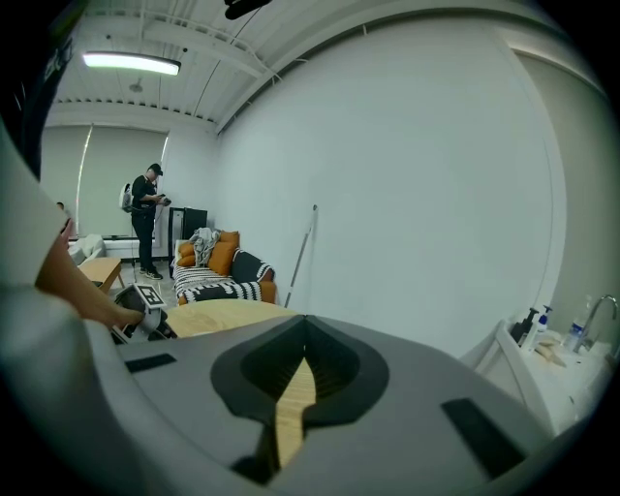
**Question:** Less than 10in between the lens and the spot at pixel (395, 137)? Answer in JSON.
**Answer:** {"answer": false}

**Question:** How far from the camera would you say the spot at pixel (194, 181) is? (Unit: inches) Answer in JSON.
**Answer:** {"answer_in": 86.4}

**Question:** Give me the depth of the spot at pixel (315, 157). (Unit: inches) Answer in JSON.
**Answer:** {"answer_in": 32.8}

**Question:** What's farther from the viewpoint: the spot at pixel (294, 139) or the spot at pixel (232, 136)? Answer in JSON.
**Answer:** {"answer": "spot at pixel (232, 136)"}

**Question:** What's the range from the camera to the spot at pixel (317, 224)? (Unit: inches) Answer in JSON.
**Answer:** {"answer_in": 32.9}

**Question:** Give me the depth of the spot at pixel (256, 164). (Unit: inches) Answer in JSON.
**Answer:** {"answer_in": 51.5}

